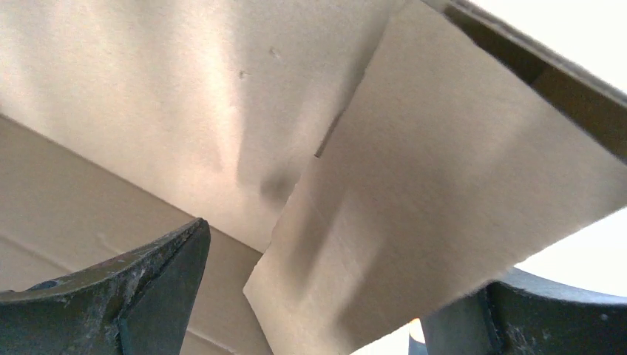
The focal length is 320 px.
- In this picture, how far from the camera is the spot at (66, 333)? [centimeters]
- about 6.2 centimeters
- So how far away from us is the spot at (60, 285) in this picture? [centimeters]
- about 7.2 centimeters
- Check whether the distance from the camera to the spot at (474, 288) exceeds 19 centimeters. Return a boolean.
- false
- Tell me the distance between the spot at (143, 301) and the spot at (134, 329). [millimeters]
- about 7 millimeters
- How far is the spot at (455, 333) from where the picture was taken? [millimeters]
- about 96 millimeters
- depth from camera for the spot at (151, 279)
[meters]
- about 0.094 meters
